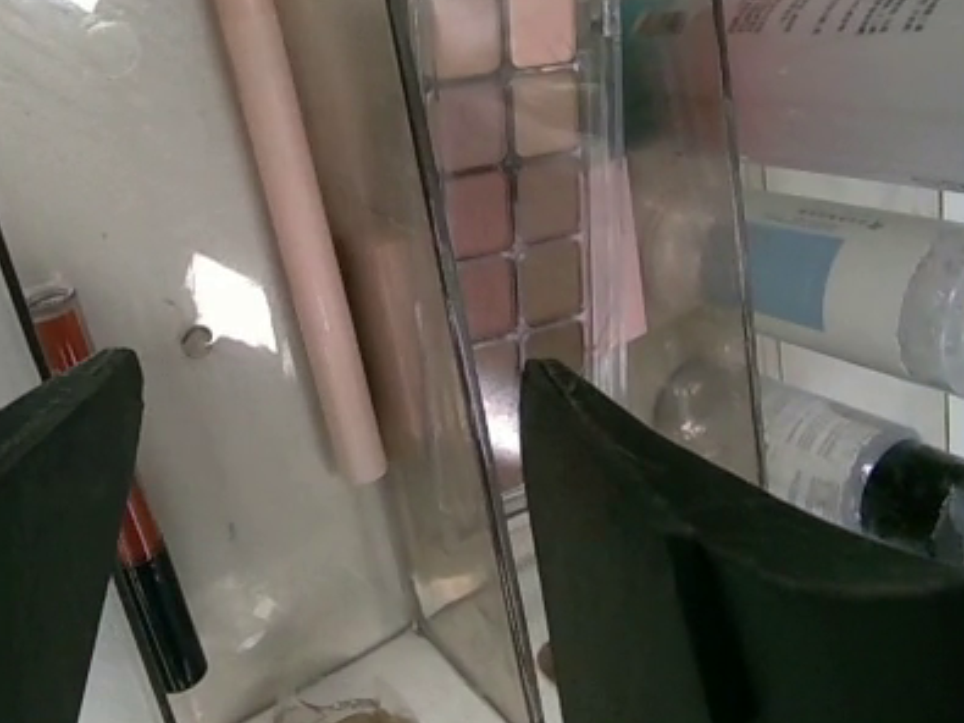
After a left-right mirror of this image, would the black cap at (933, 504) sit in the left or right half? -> left
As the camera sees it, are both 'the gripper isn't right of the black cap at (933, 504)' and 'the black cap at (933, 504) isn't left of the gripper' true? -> yes
